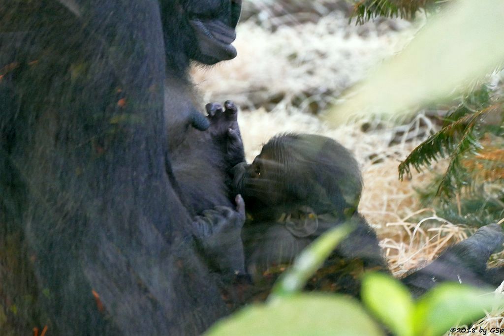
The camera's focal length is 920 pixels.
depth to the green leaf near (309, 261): 50.4 centimeters
